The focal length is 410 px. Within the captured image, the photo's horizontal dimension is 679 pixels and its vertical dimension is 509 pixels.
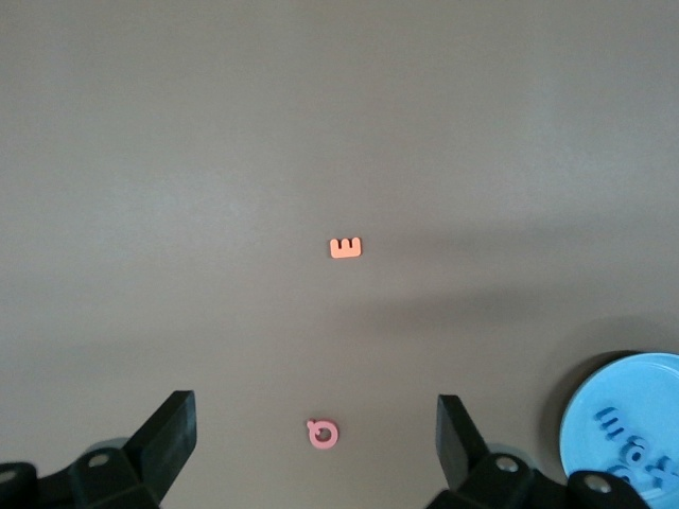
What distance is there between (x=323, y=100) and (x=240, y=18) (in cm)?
12.1

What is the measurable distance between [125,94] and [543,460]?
619mm

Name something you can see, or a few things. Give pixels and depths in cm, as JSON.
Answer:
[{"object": "blue letters", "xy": [637, 444], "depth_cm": 45.9}, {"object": "blue plate", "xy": [607, 404], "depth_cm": 46.3}]

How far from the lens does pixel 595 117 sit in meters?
0.441

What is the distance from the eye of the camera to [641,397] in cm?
46.3

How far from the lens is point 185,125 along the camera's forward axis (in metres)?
0.436

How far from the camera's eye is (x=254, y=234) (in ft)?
1.465

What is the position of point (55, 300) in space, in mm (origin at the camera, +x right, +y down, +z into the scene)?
(-317, 46, 450)

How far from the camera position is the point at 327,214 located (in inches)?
17.55

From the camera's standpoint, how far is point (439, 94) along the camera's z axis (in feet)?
1.432

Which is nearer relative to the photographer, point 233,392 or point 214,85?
point 214,85

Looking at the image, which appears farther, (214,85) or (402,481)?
(402,481)

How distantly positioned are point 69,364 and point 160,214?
199mm

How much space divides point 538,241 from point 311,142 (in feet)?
0.887

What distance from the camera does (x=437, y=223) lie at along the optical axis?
1.469 feet

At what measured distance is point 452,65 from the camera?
43.4 cm

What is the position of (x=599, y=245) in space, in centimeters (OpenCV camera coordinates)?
(28.5, -1.5, 45.2)
